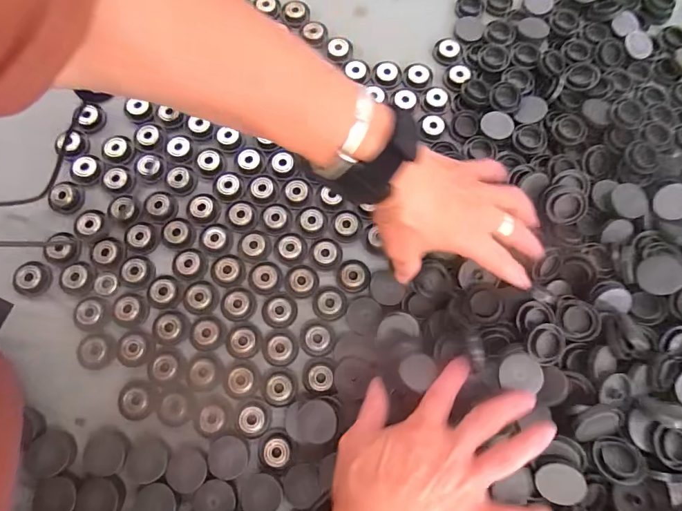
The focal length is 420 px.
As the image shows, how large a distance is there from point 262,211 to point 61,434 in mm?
260

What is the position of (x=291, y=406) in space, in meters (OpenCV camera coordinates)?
(-0.043, 0.132, 0.364)

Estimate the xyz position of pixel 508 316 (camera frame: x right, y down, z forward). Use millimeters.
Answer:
(142, 52, 360)

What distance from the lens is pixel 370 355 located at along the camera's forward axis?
0.360 meters

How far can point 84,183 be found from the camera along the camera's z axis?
1.348 feet

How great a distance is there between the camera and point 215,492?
0.334 metres

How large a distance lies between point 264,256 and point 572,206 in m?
0.288

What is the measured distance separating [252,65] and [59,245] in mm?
293

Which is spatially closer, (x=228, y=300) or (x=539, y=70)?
(x=228, y=300)

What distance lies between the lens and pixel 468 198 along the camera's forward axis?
29.1 centimetres

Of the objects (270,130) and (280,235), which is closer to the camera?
(270,130)

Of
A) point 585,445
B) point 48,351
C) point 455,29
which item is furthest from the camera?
point 455,29

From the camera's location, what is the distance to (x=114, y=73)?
0.200 m

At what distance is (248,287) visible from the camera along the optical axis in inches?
15.46

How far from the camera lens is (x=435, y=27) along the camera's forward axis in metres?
0.480

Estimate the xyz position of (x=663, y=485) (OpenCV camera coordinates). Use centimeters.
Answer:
(24.5, 17.5, 32.7)

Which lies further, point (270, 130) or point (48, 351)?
point (48, 351)

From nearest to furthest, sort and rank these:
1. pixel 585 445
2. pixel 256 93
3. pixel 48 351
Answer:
pixel 256 93 < pixel 585 445 < pixel 48 351

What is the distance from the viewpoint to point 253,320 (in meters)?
0.386

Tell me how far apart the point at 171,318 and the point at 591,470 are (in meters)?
0.361

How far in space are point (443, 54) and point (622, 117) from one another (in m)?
0.191

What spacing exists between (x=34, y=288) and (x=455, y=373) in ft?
1.269

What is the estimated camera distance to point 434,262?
14.72 inches
